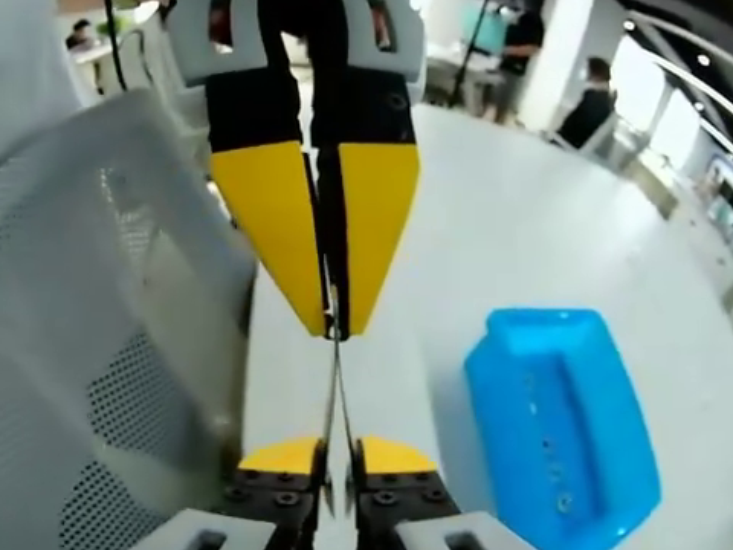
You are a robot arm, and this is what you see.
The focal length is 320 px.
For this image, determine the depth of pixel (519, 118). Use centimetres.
331.6 centimetres

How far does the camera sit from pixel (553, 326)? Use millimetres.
225 millimetres

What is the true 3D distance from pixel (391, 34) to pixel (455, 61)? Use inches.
83.3 inches

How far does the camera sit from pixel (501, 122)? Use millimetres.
2263 millimetres

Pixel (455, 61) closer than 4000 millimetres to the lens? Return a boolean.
true

